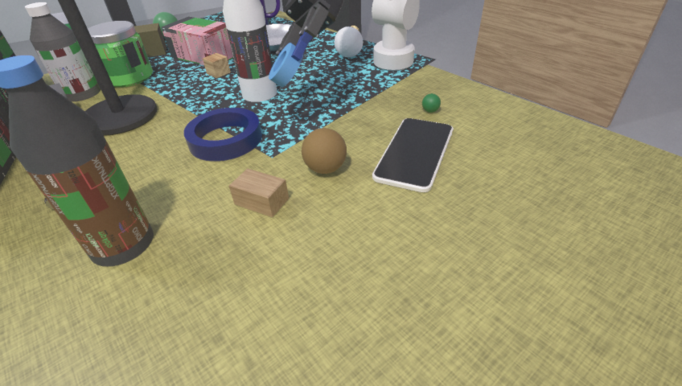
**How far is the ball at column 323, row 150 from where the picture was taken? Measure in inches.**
About 18.2 inches.

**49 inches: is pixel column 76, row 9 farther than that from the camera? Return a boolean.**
False

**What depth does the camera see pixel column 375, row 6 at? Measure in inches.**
About 26.6 inches.

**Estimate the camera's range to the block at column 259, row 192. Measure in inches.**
About 16.9 inches.

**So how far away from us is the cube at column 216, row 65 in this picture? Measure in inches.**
About 28.5 inches.

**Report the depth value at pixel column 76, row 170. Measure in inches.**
About 12.9 inches.

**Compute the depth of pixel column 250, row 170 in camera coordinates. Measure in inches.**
About 18.1 inches.

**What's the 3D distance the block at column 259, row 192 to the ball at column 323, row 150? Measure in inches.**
About 3.6 inches.

